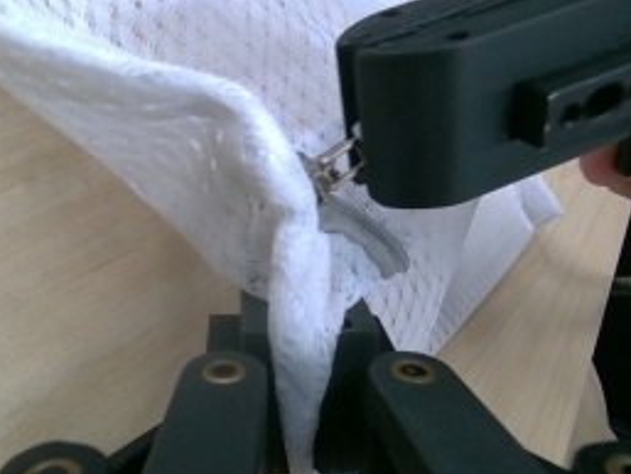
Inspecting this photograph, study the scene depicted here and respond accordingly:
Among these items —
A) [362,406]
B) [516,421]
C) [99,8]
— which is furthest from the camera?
[516,421]

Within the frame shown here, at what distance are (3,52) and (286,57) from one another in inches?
4.19

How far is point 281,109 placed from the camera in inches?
6.73

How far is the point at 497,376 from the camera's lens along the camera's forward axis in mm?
234

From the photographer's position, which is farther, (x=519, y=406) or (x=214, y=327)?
(x=519, y=406)

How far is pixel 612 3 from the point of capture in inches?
3.72

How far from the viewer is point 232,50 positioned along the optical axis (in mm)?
162

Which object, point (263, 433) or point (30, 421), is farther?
point (30, 421)

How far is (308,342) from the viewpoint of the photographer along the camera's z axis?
0.257 ft

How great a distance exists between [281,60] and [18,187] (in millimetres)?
96

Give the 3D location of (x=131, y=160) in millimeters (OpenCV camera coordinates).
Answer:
(-33, -14, 93)

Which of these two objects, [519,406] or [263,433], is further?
[519,406]

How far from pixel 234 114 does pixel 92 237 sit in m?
0.059

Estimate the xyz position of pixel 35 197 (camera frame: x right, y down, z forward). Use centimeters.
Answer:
(-6.4, -0.9, 11.3)

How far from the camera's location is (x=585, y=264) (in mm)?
341

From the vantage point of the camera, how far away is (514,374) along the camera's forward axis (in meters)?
0.244

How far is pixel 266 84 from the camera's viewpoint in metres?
0.169

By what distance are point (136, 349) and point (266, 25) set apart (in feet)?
0.366

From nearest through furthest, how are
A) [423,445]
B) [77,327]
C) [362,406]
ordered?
1. [423,445]
2. [362,406]
3. [77,327]

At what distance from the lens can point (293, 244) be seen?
0.081 meters

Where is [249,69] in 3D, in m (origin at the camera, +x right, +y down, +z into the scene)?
(-0.021, -0.052, 0.165)

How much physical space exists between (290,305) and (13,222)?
70 mm

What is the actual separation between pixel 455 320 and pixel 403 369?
15.6 cm
